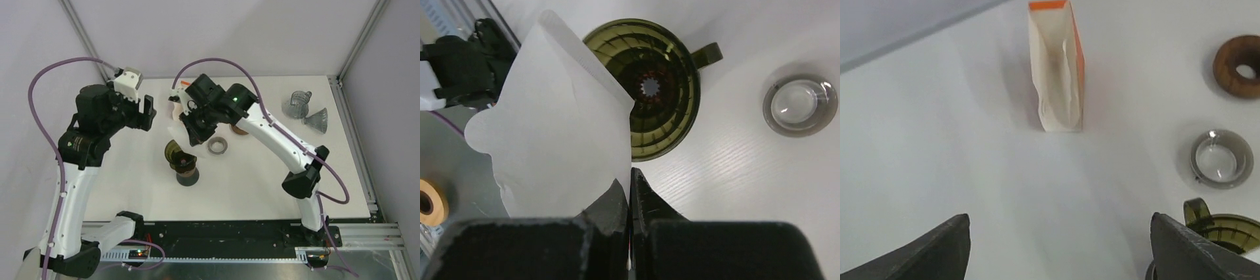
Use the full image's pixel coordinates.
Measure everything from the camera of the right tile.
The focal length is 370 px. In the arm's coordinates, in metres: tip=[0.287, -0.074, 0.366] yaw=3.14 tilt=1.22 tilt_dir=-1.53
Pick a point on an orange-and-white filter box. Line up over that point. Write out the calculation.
Orange-and-white filter box: at (1059, 78)
Spot straight below the gripper: (1098, 277)
Gap right in the image ~ -0.039 m
Gap up in the image ~ 0.261 m
Image right, in the arm's axes = (cos(yaw), sin(yaw)) = (cos(3.14), sin(3.14)) = (-1.000, 0.002)
Image up, in the arm's axes = (-sin(yaw), cos(yaw)) = (-0.002, -1.000)
Move = gap right * image right + gap up * image up = -0.039 * (-1.000, 0.002) + 0.261 * (-0.002, -1.000) = (0.038, -0.261) m
New position = tip + move = (0.287, -0.074) + (0.038, -0.261) = (0.325, -0.335) m
Length of the move = sqrt(0.038**2 + (-0.261)**2) = 0.264 m
Lined up already (within 0.02 m)? 0.264 >= 0.02, so no
